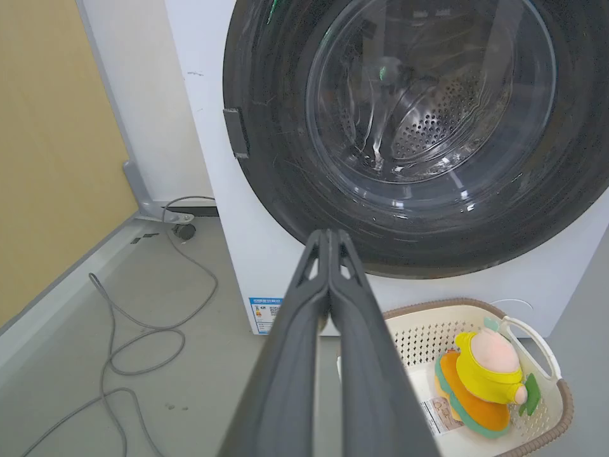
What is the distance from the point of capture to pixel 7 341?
73.6 cm

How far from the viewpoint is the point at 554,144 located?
0.349 m

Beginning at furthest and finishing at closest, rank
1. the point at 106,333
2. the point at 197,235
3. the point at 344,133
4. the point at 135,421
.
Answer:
the point at 197,235, the point at 106,333, the point at 135,421, the point at 344,133

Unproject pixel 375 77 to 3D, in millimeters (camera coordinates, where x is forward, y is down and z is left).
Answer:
(401, -203, -94)

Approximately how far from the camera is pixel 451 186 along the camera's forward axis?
45.6cm

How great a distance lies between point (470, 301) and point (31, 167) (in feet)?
3.292

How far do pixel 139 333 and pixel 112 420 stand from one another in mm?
203

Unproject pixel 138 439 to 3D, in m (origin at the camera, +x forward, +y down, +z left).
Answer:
(0.566, 0.370, 0.290)

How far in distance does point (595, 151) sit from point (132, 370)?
88.9 centimetres

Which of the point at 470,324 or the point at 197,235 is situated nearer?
the point at 470,324

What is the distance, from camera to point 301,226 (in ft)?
1.504

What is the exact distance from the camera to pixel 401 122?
1.427 ft

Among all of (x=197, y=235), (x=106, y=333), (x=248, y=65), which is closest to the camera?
(x=248, y=65)

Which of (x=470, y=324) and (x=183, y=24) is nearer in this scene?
(x=183, y=24)

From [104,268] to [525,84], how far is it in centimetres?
113.7

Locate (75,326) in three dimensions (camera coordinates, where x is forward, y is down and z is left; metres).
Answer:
(0.817, 0.244, 0.568)

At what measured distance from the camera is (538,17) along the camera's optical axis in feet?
1.011

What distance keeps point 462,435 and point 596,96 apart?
1.706 ft

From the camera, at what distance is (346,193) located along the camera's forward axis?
0.468 m

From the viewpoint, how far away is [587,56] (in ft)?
0.955

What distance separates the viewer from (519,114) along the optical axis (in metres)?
0.383

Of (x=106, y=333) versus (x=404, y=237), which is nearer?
(x=404, y=237)

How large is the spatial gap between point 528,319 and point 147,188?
119.6cm
